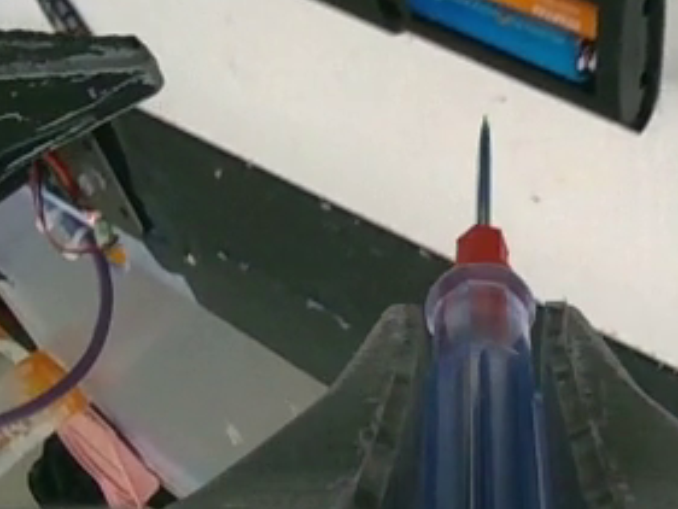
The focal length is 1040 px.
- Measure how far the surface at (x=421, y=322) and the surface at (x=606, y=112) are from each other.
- The Euclidean distance from the surface at (x=421, y=322) to the surface at (x=606, y=112) measures 3.2 inches.
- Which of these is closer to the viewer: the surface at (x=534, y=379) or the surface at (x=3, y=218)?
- Weighing the surface at (x=534, y=379) against the surface at (x=3, y=218) for camera distance, the nearer is the surface at (x=534, y=379).
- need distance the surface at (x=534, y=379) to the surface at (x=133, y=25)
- Going straight from the surface at (x=534, y=379) to the surface at (x=133, y=25) covers 10.3 inches.
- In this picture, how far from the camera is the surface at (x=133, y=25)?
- The distance between the camera and the surface at (x=133, y=25) comes out to 14.0 inches.
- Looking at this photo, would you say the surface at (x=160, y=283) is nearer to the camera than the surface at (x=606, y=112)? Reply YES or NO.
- NO
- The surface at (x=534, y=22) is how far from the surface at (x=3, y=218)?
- The distance separating the surface at (x=3, y=218) and the surface at (x=534, y=22) is roughly 17.9 inches.
